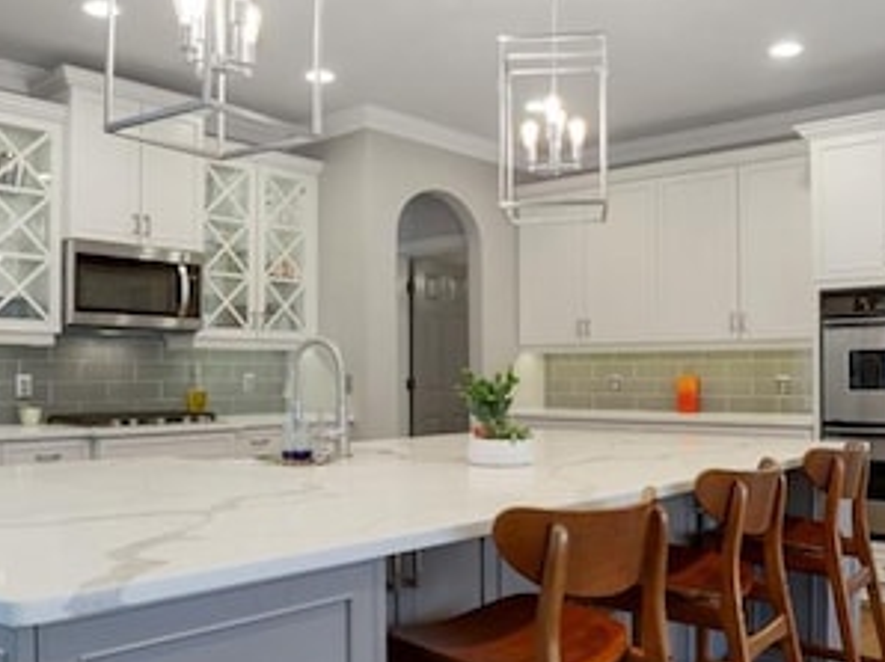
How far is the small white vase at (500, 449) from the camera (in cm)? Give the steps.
Opposite edges: (466, 450), (534, 453)
Physical size ≈ 18.1 cm
Size in the image = √((534 - 466)² + (453 - 450)²) = 68 px
Focal length ≈ 940 px
Distance = focal length × physical size / size in the image = 940 × 18.1 / 68 = 250.2 cm
